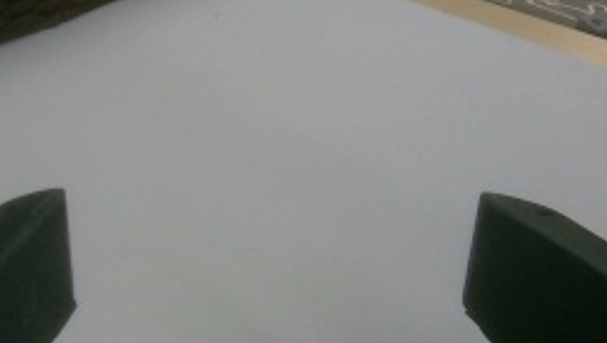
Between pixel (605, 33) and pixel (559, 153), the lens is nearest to pixel (559, 153).
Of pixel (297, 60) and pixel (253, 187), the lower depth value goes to pixel (253, 187).
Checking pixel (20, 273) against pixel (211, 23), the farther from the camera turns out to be pixel (211, 23).
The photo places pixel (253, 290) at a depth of 24.1 cm.
